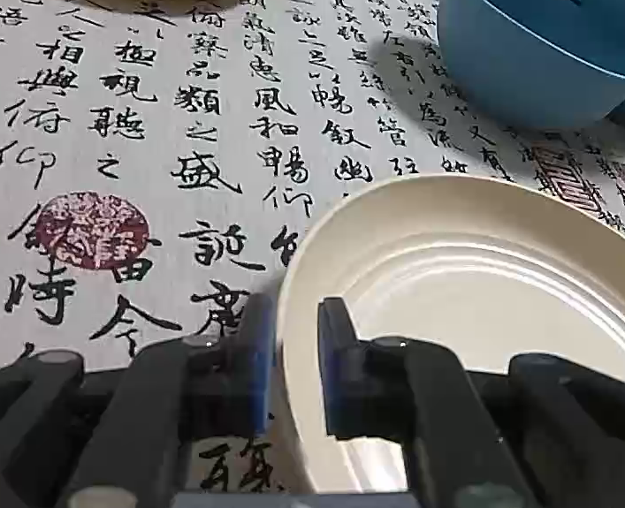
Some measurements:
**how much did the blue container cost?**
Can't tell, nothing in the photo shows its price.

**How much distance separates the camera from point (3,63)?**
Estimated at 272 millimeters.

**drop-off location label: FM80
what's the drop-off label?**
FM80

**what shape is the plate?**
It looks round, though part of it is out of frame.

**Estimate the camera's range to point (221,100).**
Depth: 315 millimeters.

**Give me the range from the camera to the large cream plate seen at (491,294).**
It's roughly 251 millimeters from the lens.

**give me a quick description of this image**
A black two-finger gripper is at the edge of a cream plate on a cloth covered in Chinese calligraphy and red seal marks, with a blue container at the top right.

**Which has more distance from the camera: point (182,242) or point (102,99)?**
That would be point (102,99).

